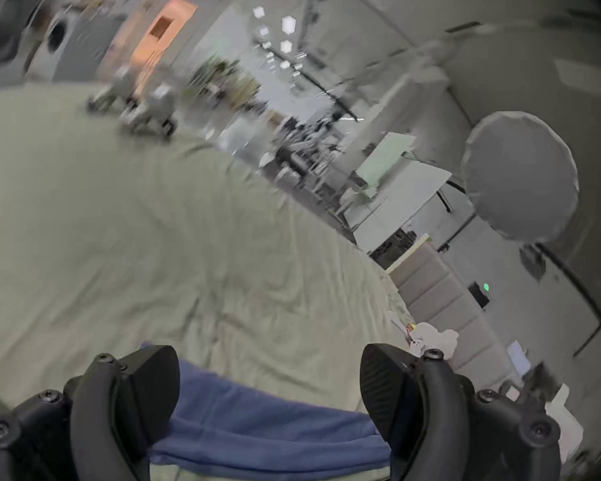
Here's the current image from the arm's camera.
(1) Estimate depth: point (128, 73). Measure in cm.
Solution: The camera is 47.9 centimetres from point (128, 73).
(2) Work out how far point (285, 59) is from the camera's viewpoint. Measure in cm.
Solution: Point (285, 59) sits about 600.9 centimetres away.
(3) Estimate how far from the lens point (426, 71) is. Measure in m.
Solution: Looks like 3.212 metres.
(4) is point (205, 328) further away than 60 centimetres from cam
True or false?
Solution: false
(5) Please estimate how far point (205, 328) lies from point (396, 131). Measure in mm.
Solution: They're about 6790 millimetres apart.
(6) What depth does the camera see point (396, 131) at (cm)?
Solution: About 561.8 centimetres.
